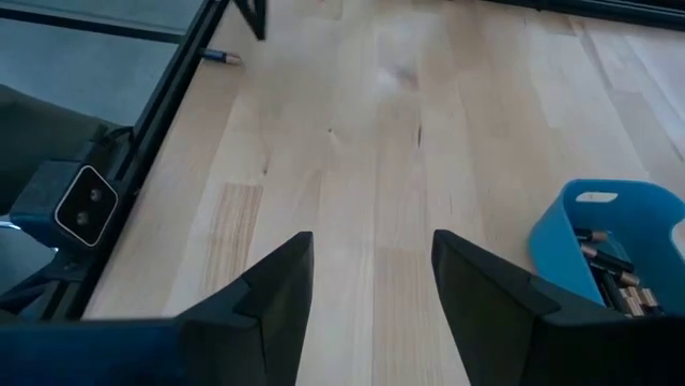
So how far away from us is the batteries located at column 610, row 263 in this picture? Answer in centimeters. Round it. 27 centimeters from the camera.
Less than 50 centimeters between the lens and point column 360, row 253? Yes.
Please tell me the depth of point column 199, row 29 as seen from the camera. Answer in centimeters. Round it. 40 centimeters.
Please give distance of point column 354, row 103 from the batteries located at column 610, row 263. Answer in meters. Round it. That's roughly 0.26 meters.
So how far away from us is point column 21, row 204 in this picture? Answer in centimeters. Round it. 20 centimeters from the camera.
